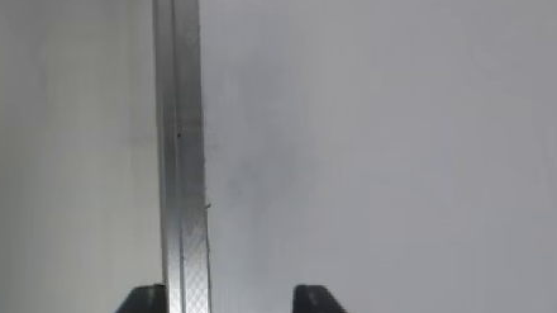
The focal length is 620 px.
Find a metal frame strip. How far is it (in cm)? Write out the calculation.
Location: (186, 269)
Edge pixels: (161, 188), (204, 186)
Size in pixels = sqrt((204 - 161)**2 + (188 - 186)**2) = 43 px
Actual size ~ 1.8 cm
Distance = focal length * actual size / size in pixels = 620 * 1.8 / 43 = 26.0 cm
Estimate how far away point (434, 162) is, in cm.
26.6
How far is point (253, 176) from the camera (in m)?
0.26
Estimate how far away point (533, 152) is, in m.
0.27
